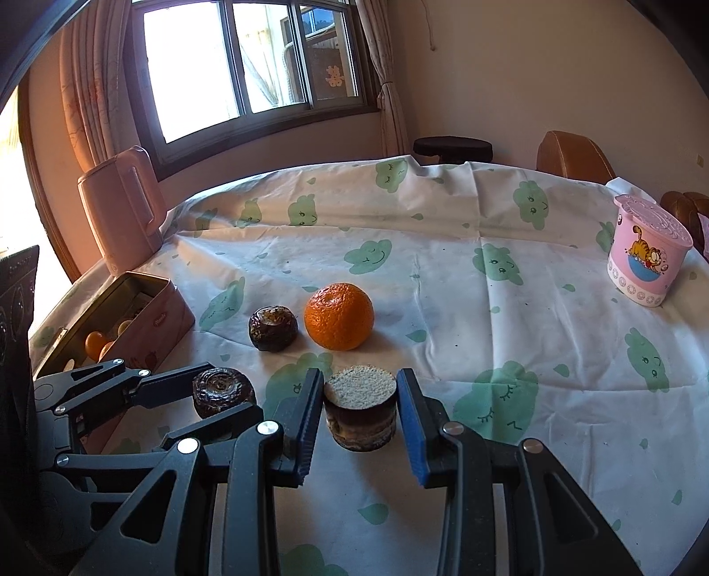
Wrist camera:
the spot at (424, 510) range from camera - 0.098 m
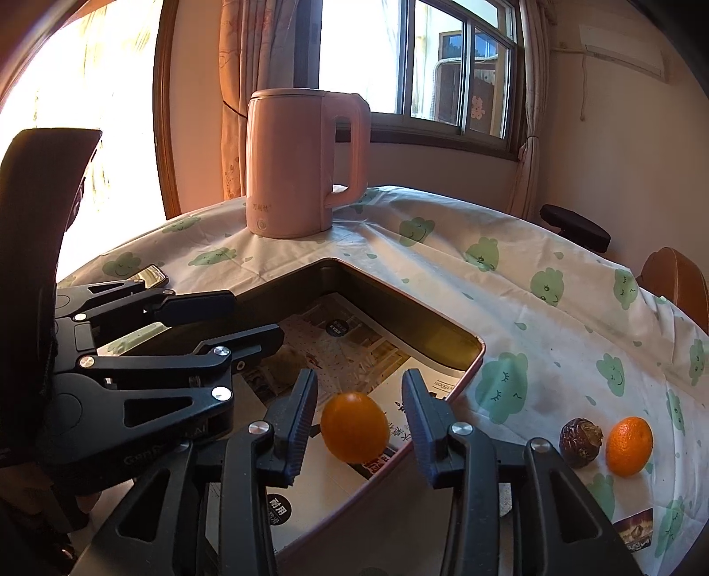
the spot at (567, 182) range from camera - 1.601 m
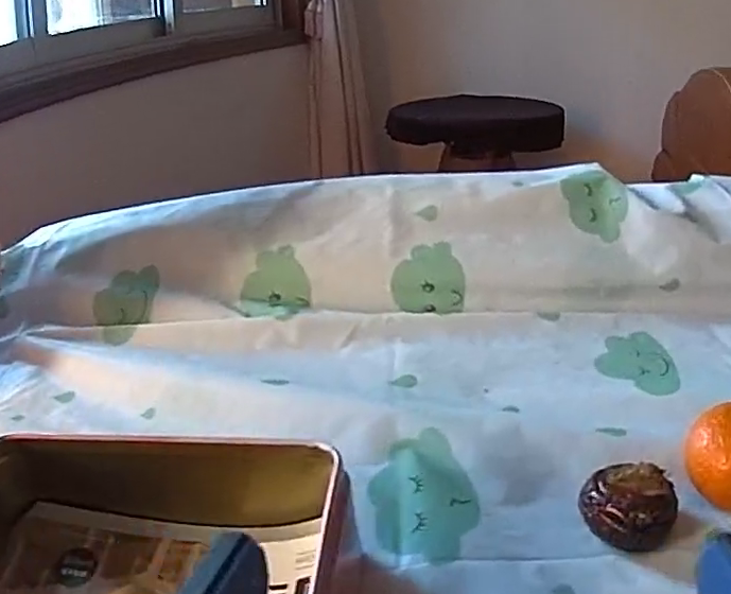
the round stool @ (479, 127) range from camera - 1.966 m
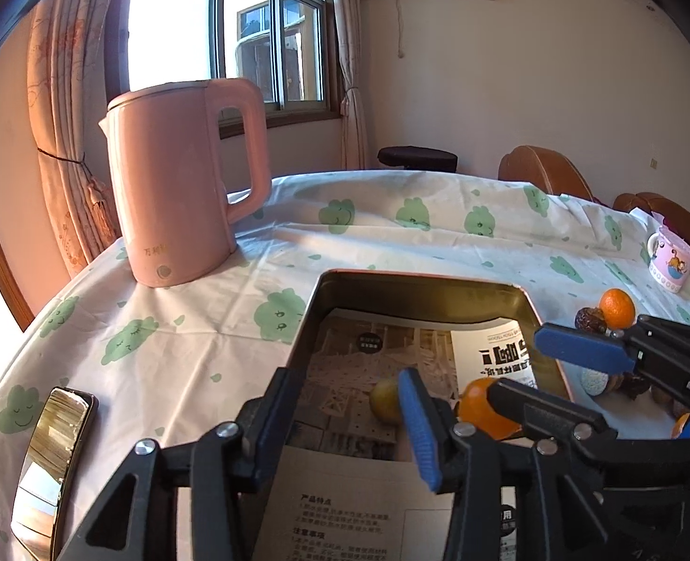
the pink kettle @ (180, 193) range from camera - 0.243 m
